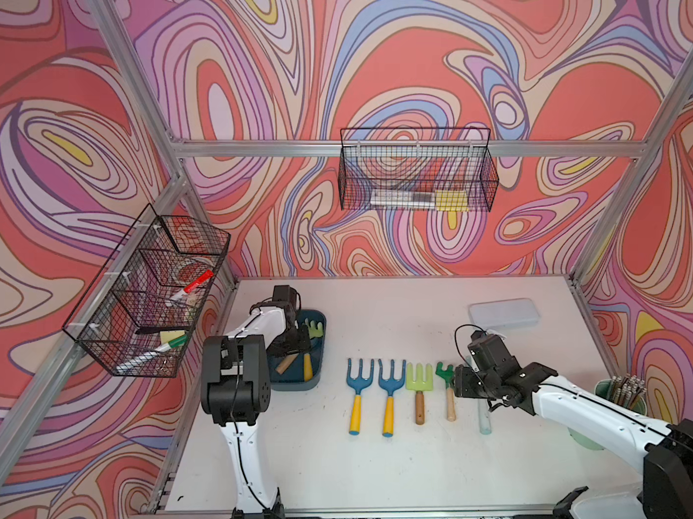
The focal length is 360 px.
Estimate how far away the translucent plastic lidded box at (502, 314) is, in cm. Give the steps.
Edge pixels: (468, 318), (537, 309)
Real size ≈ 22.0 cm
Size in the image = √((537 - 468)² + (318 - 309)²) = 70 px
Distance from the camera = focal length · real size / size in the image = 360 · 22.0 / 70 = 113.1 cm
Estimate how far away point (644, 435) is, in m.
0.461
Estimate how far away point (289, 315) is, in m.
0.811
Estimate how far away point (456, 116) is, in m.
0.885
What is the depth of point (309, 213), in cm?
108.1
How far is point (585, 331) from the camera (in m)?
1.098
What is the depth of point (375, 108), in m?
0.868
